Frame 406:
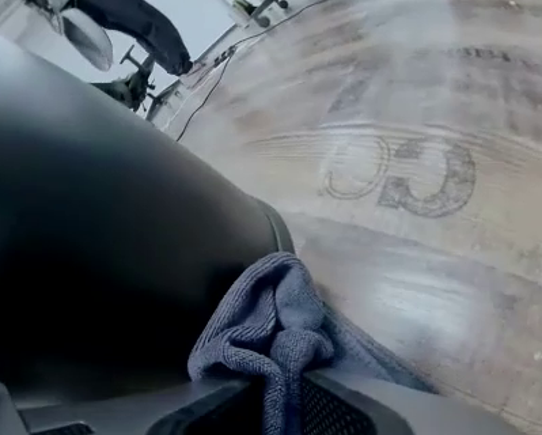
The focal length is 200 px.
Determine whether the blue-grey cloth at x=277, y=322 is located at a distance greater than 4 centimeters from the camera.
yep
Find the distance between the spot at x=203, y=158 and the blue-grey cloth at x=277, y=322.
around 36.3 centimeters
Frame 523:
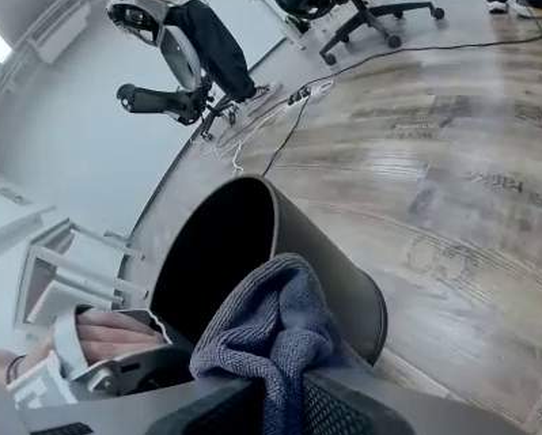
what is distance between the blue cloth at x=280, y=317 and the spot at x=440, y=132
around 51.0 centimeters
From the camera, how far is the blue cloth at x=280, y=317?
around 9.7 centimeters
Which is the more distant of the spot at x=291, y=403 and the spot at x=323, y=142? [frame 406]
the spot at x=323, y=142
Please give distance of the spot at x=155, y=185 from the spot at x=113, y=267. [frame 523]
around 146.0 centimeters
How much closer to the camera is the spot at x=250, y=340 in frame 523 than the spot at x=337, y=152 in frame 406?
8.7 centimeters
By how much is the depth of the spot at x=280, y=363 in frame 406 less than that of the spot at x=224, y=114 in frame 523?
223.9 centimeters
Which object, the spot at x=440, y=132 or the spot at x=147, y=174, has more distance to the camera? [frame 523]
the spot at x=147, y=174
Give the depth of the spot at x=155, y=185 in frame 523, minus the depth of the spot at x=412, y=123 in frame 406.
311.2 centimeters
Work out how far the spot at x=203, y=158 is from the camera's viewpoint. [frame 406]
around 39.1 centimeters
